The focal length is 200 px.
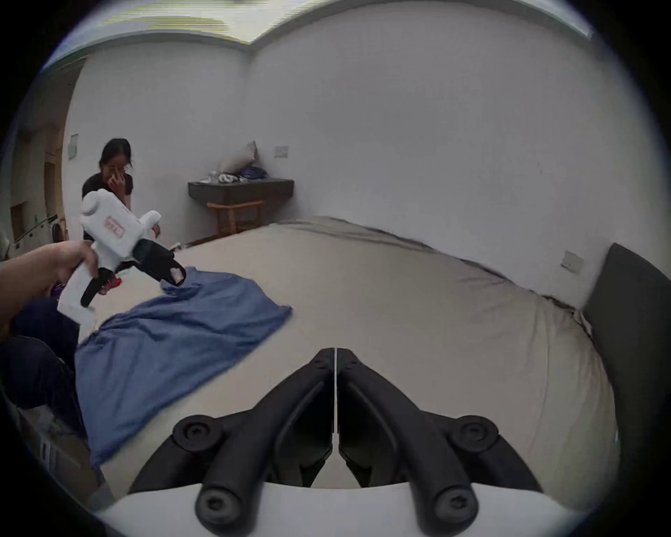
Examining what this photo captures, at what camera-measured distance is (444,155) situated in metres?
0.846

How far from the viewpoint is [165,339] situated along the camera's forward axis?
33.4cm

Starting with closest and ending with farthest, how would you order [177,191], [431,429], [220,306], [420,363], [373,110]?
[431,429]
[420,363]
[220,306]
[373,110]
[177,191]

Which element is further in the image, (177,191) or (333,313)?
(177,191)

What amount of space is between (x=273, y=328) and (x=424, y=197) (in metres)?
1.011

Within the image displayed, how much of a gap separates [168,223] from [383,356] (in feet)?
7.115

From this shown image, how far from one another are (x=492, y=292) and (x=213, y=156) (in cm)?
242.8

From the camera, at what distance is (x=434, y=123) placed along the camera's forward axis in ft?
2.618

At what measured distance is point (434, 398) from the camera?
0.990ft

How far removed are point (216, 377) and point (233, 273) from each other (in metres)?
0.399

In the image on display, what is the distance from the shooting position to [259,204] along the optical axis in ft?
4.227

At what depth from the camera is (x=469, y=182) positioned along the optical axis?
0.822 meters

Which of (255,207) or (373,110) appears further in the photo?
(255,207)

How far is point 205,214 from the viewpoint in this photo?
176.1cm

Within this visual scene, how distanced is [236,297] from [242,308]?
5.5 cm

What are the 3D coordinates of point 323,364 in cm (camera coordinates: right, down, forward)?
(-0.6, 4.8, 9.3)

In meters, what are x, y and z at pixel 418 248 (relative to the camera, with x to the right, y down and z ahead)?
(0.464, -0.117, 1.040)

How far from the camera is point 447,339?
445mm

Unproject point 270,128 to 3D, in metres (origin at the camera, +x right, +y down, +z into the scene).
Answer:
(-0.592, -1.277, 1.453)

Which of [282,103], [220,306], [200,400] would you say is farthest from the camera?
[282,103]

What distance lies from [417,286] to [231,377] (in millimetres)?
631

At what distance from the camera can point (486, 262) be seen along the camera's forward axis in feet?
2.953

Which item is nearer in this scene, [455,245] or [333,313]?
[333,313]
